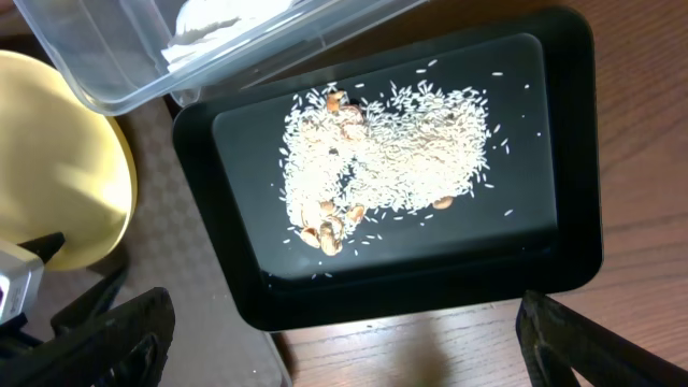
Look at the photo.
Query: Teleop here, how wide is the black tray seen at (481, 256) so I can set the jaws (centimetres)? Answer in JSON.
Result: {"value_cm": 19.1}
